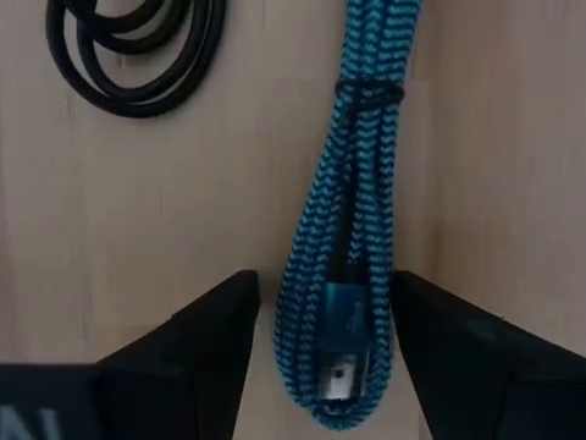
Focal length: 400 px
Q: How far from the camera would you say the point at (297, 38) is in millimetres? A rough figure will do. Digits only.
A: 96
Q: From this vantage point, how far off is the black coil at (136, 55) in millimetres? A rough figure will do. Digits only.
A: 94
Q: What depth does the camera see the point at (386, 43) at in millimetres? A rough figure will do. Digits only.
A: 88
